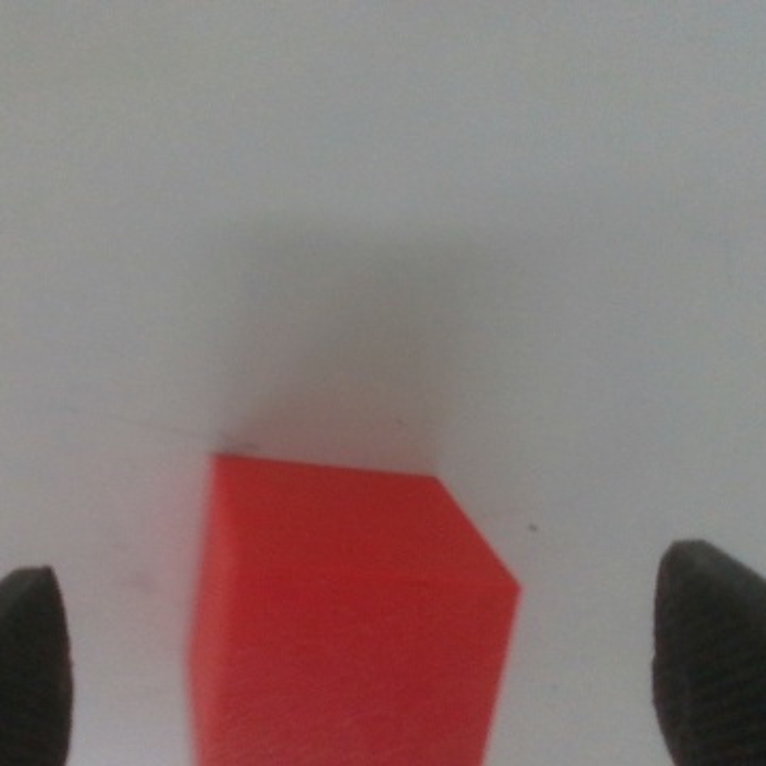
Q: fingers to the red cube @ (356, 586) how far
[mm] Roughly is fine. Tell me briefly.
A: 15 mm.
